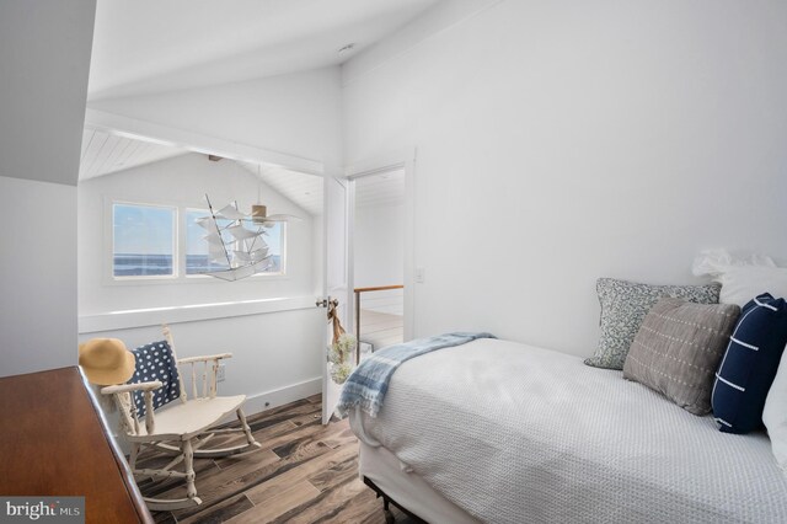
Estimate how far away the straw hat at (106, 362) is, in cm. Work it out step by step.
Endpoints: (78, 362), (135, 362)
Actual size ≈ 30.8 cm
Size in the image = 135 - 78 = 57 px
Focal length ≈ 360 px
Depth = focal length · actual size / size in the image = 360 · 30.8 / 57 = 194.5 cm
